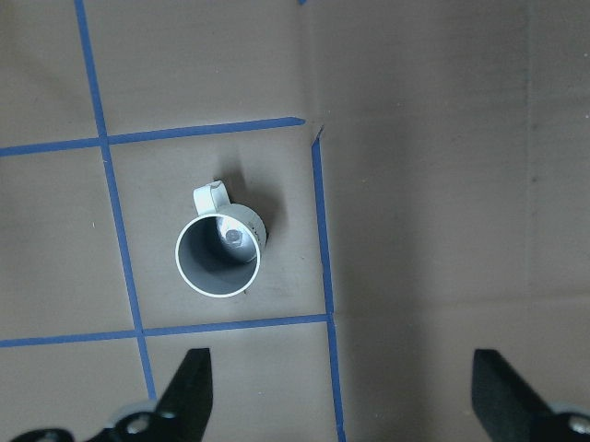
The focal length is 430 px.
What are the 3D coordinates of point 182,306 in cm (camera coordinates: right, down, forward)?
(-14.0, 10.3, 52.4)

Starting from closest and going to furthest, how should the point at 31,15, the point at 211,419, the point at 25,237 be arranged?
1. the point at 31,15
2. the point at 25,237
3. the point at 211,419

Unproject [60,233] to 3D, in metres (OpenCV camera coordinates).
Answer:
(-0.281, 0.013, 0.507)

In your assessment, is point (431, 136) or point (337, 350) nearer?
point (431, 136)

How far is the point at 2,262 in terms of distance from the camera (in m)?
0.515

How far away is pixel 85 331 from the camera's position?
0.532 meters

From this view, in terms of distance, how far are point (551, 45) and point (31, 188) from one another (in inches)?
23.68

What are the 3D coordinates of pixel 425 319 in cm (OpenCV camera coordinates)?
(15.6, 11.9, 52.2)

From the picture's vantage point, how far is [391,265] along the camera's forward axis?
0.509m

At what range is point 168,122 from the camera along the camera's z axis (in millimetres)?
479

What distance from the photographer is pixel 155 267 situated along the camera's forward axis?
51.5 centimetres

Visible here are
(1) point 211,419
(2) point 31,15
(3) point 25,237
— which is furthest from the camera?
(1) point 211,419

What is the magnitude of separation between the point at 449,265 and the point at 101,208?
415 mm

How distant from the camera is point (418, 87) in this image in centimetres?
46.7

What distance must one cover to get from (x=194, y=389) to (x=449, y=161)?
427 mm

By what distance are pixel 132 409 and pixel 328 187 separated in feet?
1.256

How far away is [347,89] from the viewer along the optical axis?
0.469m

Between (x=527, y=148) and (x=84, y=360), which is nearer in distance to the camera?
(x=527, y=148)

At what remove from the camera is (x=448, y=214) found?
495 millimetres

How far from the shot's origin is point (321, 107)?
473mm

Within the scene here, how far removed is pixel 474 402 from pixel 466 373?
438 millimetres

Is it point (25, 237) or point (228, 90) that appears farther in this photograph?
point (25, 237)

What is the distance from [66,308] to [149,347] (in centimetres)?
11.2
